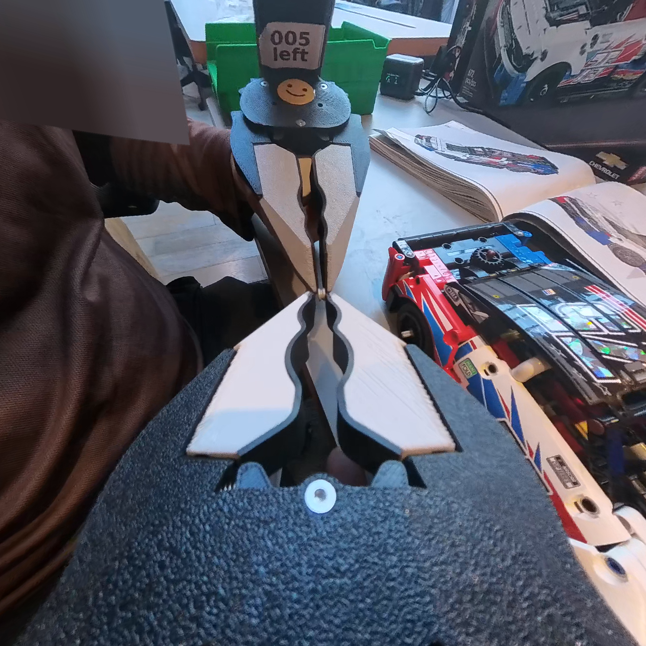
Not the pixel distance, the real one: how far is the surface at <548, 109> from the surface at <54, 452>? 717mm.
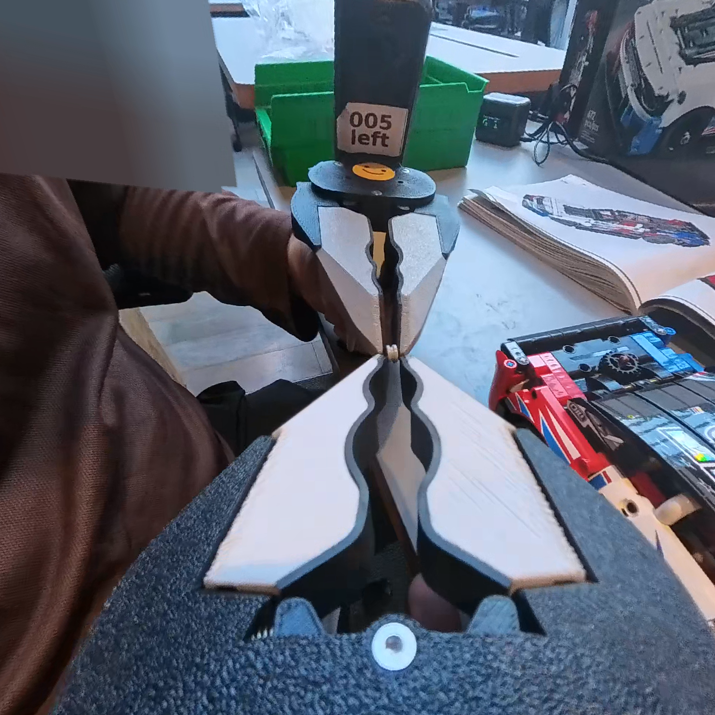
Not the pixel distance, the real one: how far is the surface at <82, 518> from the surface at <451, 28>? 1622mm.
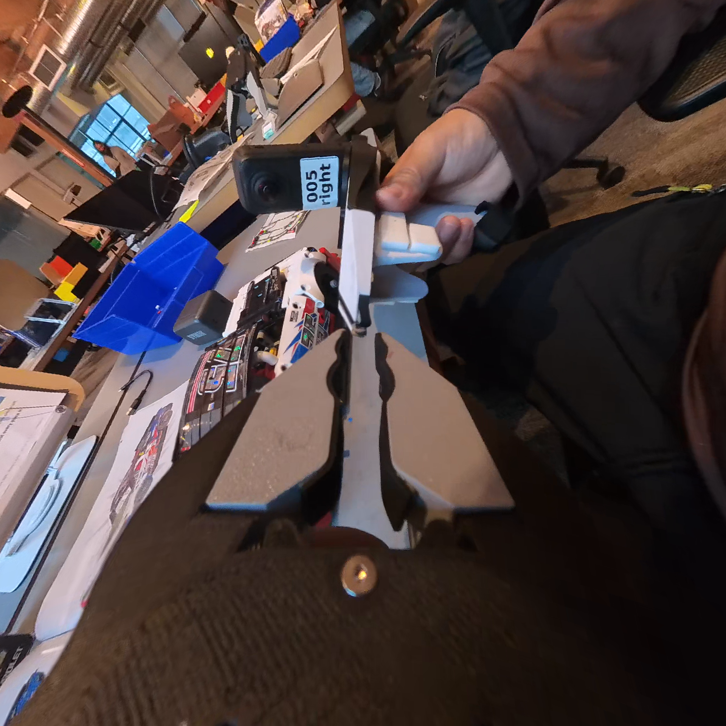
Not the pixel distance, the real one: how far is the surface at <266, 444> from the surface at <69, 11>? 8148mm.
